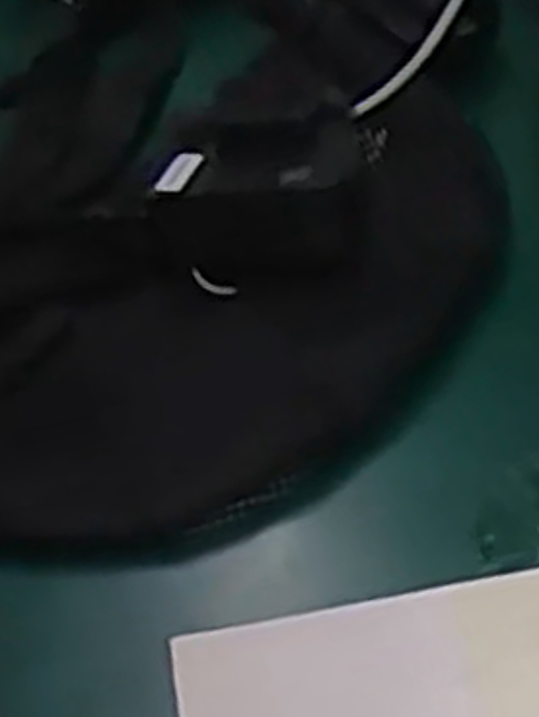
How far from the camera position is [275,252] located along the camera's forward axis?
1.642ft

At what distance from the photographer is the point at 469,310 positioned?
491 mm

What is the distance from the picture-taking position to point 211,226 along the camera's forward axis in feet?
1.642

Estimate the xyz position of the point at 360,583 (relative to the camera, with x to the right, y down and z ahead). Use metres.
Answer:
(0.029, 0.070, 0.409)

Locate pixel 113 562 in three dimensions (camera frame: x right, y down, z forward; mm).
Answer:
(-51, 67, 432)

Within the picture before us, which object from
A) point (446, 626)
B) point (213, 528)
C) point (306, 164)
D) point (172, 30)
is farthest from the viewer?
point (172, 30)

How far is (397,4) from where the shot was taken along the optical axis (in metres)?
0.653

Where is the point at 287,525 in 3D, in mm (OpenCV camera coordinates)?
(6, 56, 439)

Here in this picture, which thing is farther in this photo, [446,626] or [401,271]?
[401,271]

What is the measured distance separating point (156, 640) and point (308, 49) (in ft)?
1.026

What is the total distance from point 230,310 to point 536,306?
11.4 cm

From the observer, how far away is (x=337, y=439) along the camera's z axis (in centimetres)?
46.2

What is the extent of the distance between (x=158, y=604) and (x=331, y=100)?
8.20 inches

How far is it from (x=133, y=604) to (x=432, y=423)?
12.3cm

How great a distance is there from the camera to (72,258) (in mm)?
503

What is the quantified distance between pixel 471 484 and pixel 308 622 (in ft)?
0.246

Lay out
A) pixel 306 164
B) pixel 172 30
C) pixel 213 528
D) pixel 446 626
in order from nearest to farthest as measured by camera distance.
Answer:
pixel 446 626 → pixel 213 528 → pixel 306 164 → pixel 172 30

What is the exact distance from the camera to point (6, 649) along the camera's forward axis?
15.76 inches

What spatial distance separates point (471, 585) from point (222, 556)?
82 mm

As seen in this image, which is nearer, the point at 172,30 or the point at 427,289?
the point at 427,289

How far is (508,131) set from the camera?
1.967ft

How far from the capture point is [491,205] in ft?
1.650
